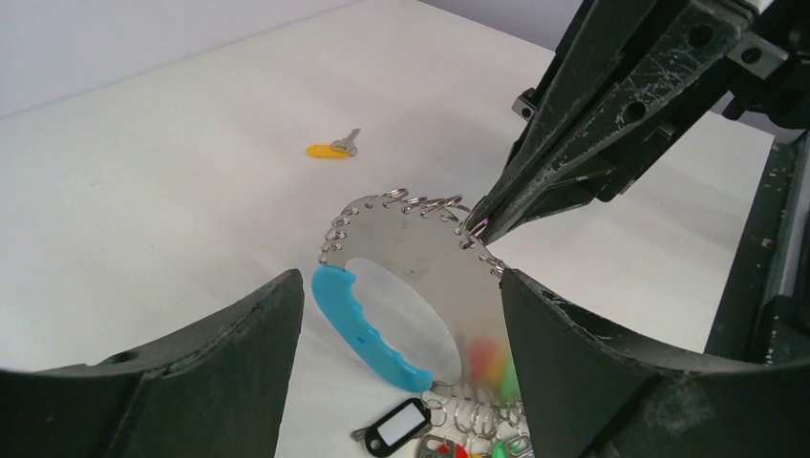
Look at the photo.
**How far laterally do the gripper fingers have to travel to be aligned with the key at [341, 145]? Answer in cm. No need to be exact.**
7 cm to the left

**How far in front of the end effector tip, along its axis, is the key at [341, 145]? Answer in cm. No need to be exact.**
29 cm

